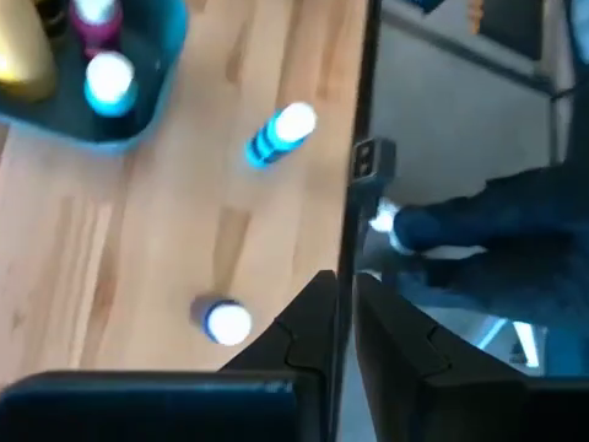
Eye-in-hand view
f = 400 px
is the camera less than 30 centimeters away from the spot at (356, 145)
no
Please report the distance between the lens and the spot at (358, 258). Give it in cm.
about 43.7 centimeters
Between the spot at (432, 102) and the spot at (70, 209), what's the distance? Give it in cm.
about 145.2 centimeters
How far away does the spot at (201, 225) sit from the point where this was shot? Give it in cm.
about 38.0 centimeters
